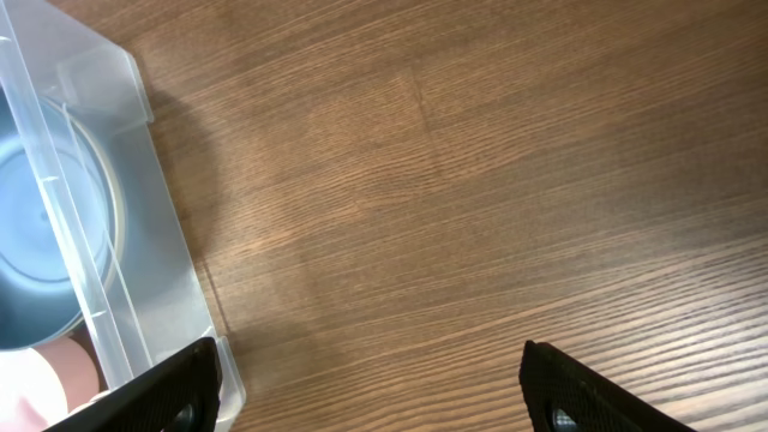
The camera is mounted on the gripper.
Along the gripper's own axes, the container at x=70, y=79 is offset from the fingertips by 212 millimeters to the left, 46 millimeters up and 203 millimeters forward.
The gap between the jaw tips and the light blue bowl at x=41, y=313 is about 367 millimeters.
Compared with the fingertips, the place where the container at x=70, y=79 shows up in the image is higher.
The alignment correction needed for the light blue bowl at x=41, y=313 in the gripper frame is 285 millimeters to the left and 138 millimeters down.
